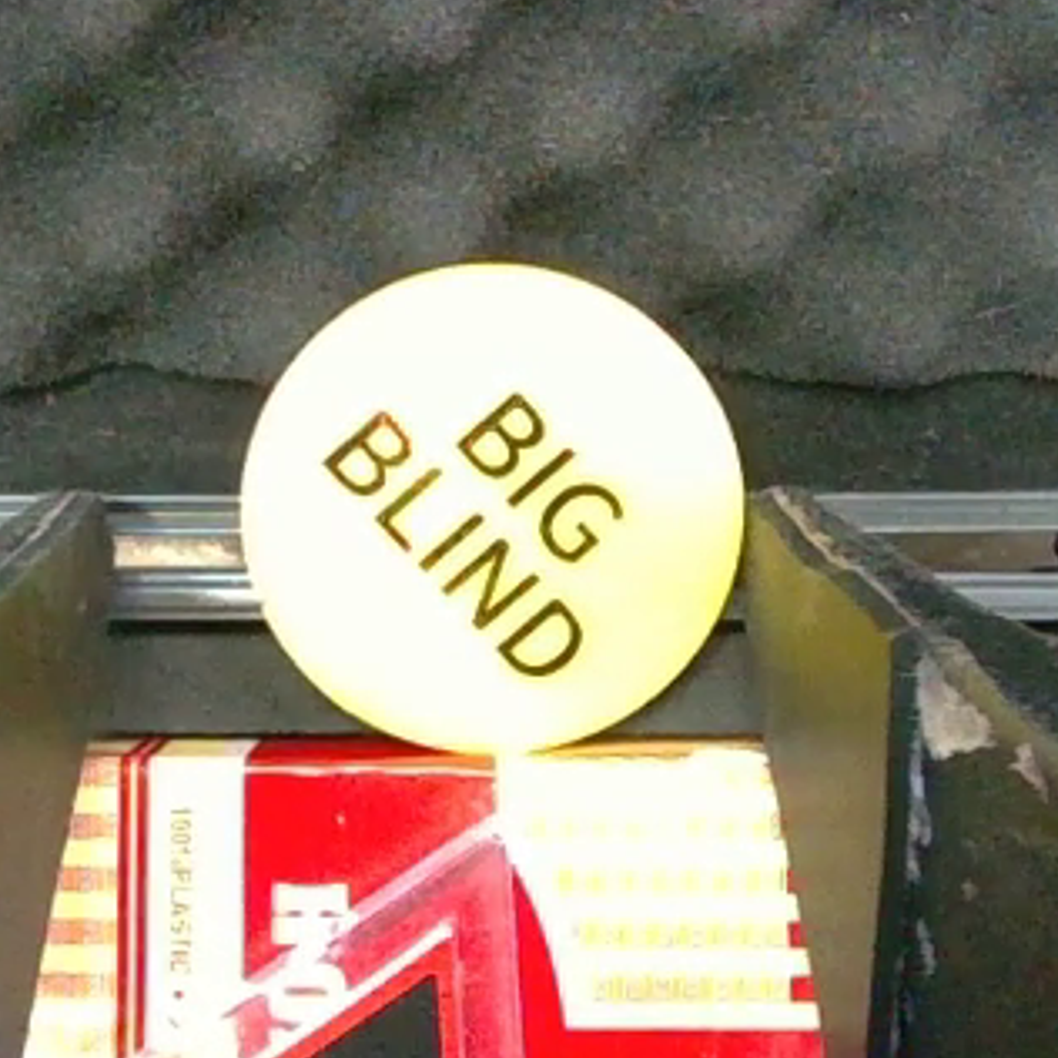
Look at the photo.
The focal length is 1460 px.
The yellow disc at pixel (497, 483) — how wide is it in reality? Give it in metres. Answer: 0.048
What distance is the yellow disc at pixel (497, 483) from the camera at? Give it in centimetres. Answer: 14.0
